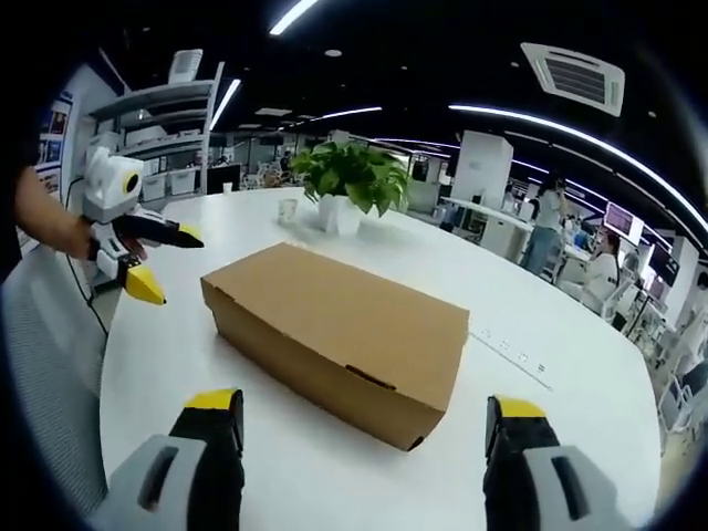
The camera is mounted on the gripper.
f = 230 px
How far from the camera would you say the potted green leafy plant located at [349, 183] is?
About 23.2 inches

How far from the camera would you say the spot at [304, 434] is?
About 7.5 inches

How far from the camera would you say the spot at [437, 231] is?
About 38.9 inches

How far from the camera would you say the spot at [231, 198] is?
About 44.3 inches

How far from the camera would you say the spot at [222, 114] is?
About 158.1 inches

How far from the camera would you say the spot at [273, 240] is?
About 24.1 inches

